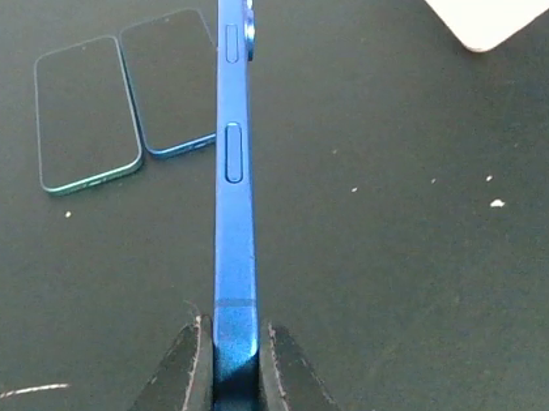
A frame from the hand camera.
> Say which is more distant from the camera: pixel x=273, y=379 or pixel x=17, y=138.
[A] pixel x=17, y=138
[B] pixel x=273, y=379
[A]
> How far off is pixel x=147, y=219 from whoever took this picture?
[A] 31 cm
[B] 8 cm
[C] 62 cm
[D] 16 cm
[A]
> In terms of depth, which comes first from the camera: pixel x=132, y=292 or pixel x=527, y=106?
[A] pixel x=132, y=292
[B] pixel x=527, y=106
[A]
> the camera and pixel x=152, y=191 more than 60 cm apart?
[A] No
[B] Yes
[A]
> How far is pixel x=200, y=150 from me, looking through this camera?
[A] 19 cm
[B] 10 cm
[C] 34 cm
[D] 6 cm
[C]
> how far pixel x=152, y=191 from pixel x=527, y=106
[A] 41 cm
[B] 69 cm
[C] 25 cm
[C]
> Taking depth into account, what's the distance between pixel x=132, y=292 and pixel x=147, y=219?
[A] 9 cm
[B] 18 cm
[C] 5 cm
[C]
